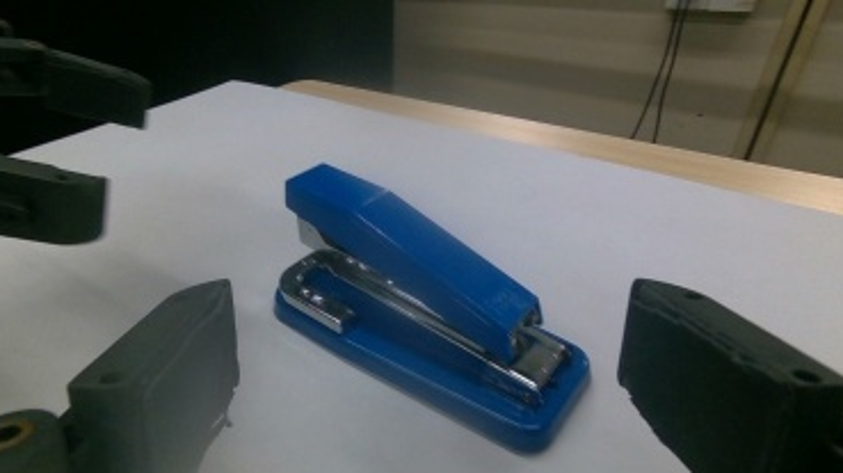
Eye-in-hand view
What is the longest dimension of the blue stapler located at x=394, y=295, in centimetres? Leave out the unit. 12.8
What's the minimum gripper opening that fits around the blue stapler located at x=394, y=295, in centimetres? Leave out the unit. 5.8
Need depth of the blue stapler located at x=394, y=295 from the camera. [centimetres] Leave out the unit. 19.4
